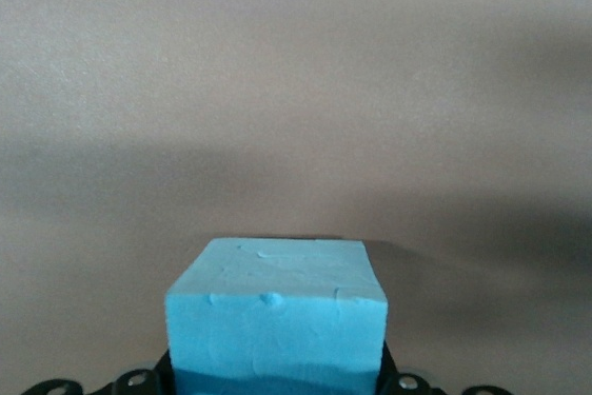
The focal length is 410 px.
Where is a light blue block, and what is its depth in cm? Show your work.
Location: (276, 321)
Opposite edges: (170, 343), (381, 343)
Apparent size = 381 - 170 = 211 px
True size ≈ 5.9 cm
Distance = focal length × true size / apparent size = 410 × 5.9 / 211 = 11.5 cm
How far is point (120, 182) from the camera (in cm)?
18.1
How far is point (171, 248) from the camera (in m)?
0.185
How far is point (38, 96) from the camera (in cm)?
17.5
